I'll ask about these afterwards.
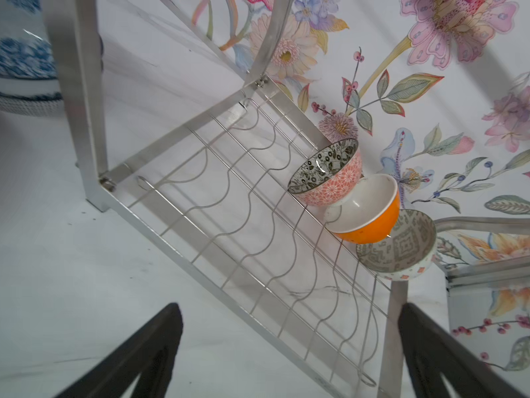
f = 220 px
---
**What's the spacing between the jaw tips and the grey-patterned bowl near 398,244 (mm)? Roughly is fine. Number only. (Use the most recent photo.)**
336

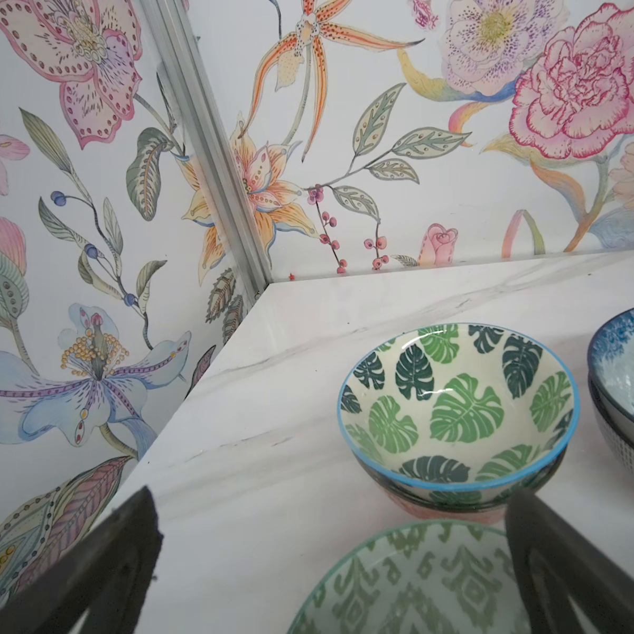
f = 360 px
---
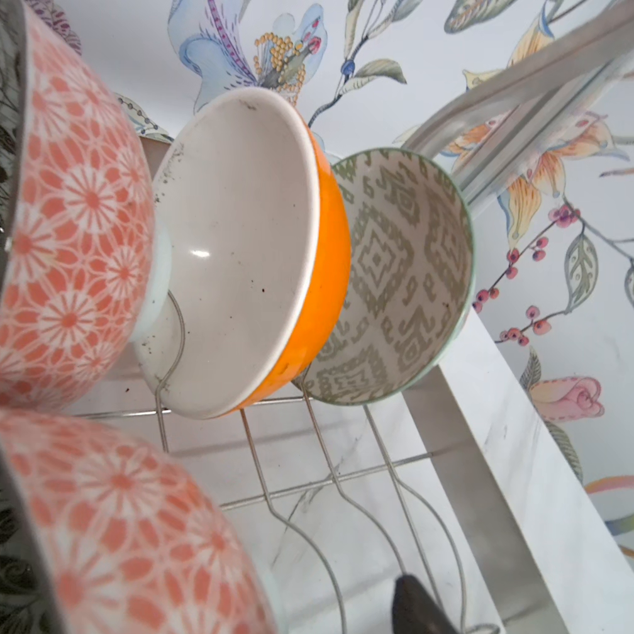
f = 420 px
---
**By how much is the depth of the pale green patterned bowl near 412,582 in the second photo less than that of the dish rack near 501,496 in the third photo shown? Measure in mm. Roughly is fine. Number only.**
85

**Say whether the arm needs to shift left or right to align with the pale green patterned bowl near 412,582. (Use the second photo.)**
right

